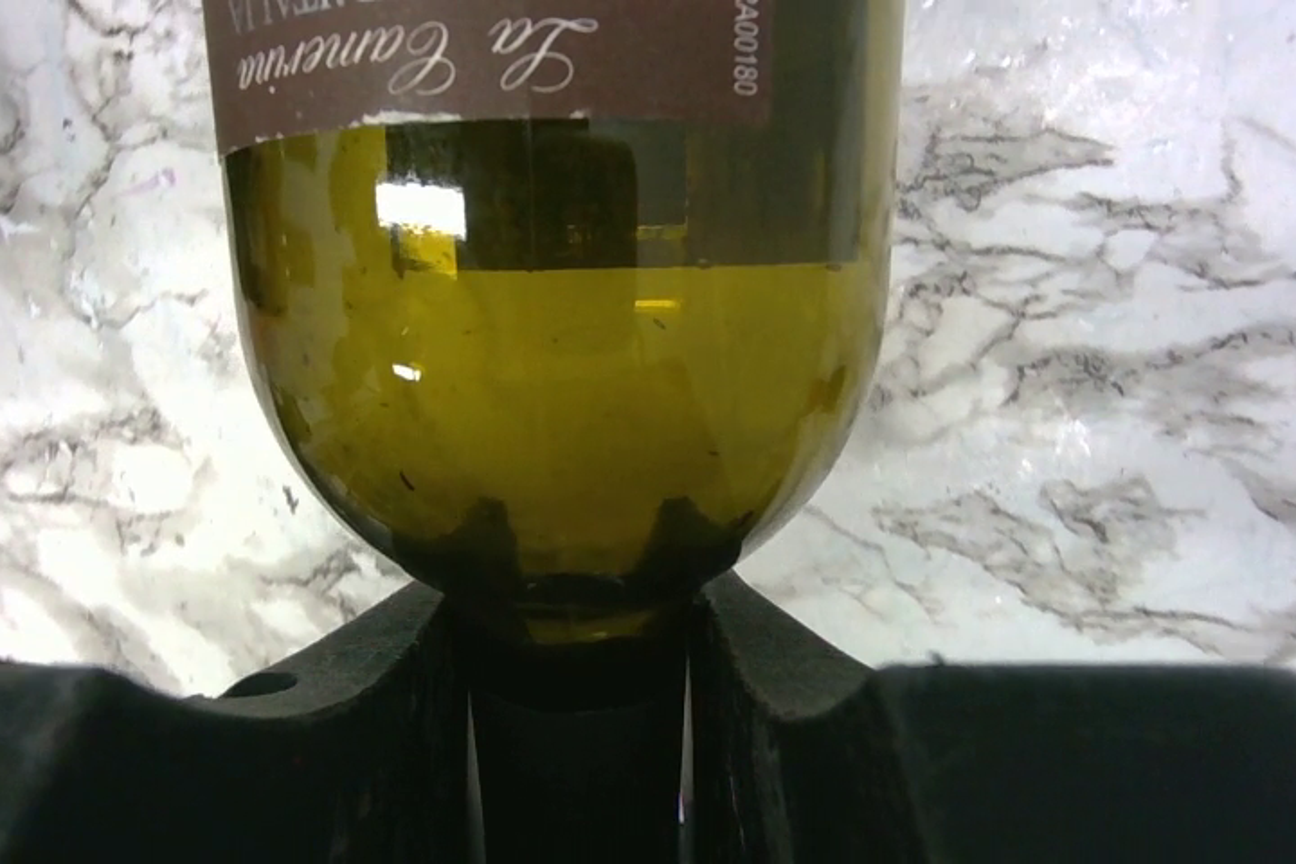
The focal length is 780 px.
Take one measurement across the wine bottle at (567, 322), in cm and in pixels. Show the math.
Real size ≈ 7.5 cm
Endpoints: (242, 322), (881, 322)
Apparent size = 881 - 242 = 639 px
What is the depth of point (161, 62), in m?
0.227
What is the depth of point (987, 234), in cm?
18.4
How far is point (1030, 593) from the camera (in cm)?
20.4
